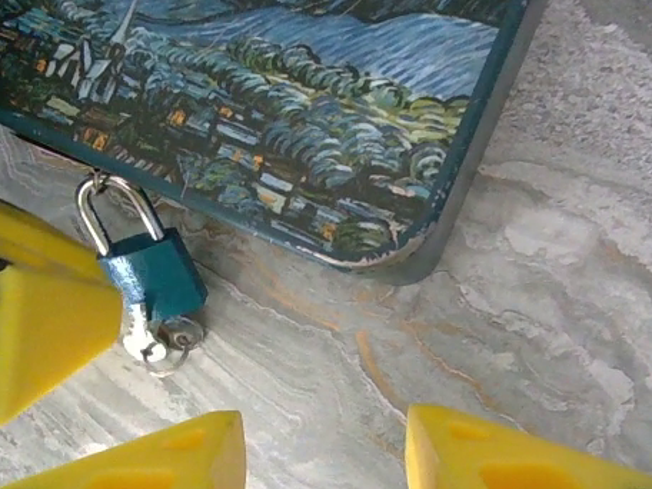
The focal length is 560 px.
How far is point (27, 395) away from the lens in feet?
0.39

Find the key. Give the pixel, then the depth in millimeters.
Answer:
(165, 341), 178 millimeters

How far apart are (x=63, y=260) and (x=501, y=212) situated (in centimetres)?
12.7

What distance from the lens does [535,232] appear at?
6.33 inches

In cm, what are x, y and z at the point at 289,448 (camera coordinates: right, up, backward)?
(-1.1, -6.1, -16.9)

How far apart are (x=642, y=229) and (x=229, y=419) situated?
12.7 cm

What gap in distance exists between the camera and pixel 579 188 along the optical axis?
160 millimetres

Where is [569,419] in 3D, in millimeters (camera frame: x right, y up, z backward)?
(66, -47, -153)

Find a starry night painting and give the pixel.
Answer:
[289,37]

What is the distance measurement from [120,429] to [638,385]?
6.10 inches

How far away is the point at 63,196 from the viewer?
0.20 metres

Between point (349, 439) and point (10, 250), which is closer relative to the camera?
point (10, 250)

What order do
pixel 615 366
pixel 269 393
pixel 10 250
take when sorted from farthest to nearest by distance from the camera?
pixel 269 393, pixel 615 366, pixel 10 250

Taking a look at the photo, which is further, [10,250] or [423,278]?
[423,278]

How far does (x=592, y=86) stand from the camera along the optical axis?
0.532 feet

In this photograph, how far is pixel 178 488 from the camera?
0.07m

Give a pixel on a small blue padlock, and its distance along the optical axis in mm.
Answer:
[153, 278], 163 mm

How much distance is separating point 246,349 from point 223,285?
0.02m

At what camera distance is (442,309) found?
164 millimetres

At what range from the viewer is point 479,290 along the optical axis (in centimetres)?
16.2
